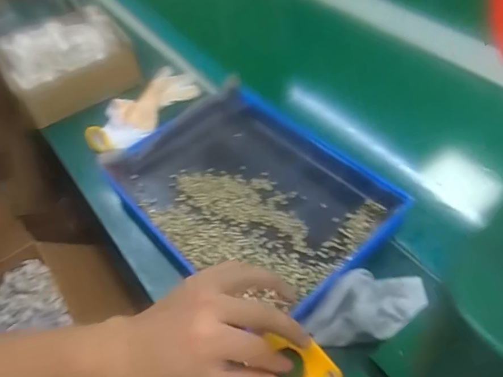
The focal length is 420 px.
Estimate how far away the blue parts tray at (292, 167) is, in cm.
52.4
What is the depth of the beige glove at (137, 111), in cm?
68.0
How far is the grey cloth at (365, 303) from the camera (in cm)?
42.1
